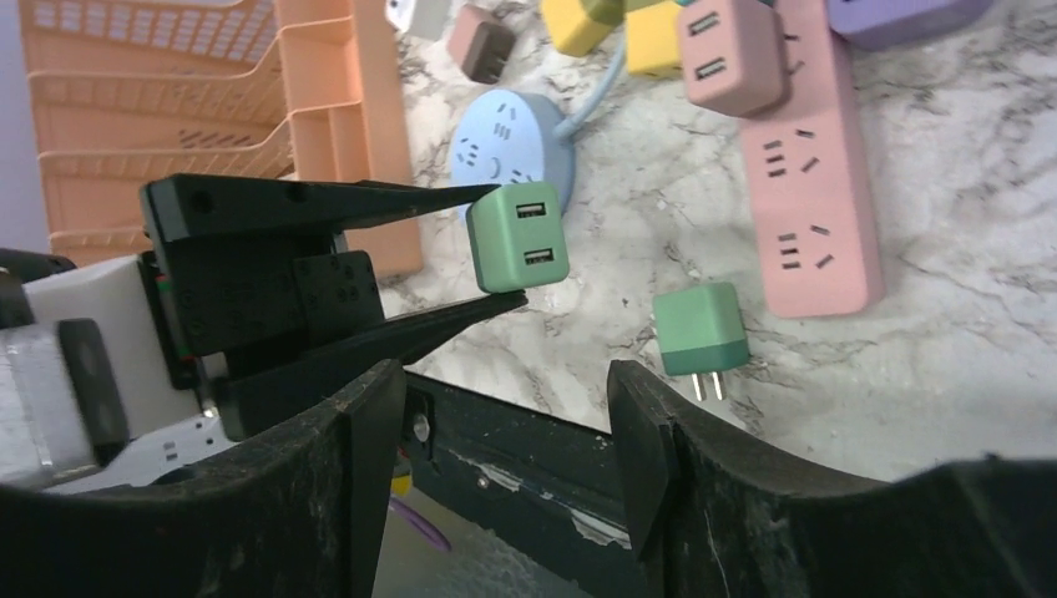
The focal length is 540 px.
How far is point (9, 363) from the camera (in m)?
0.130
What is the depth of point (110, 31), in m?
0.604
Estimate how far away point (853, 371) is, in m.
0.251
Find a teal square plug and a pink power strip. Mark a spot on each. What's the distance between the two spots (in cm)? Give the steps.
Teal square plug: pixel (519, 249), depth ≈ 20.5 cm
Pink power strip: pixel (802, 140), depth ≈ 23.1 cm
Difference in the image plane ≈ 13.1 cm
Depth difference = 23.1 - 20.5 = 2.6 cm
Distance = sqrt(difference in the image plane^2 + depth difference^2) = sqrt(13.1^2 + 2.6^2) = 13.4 cm
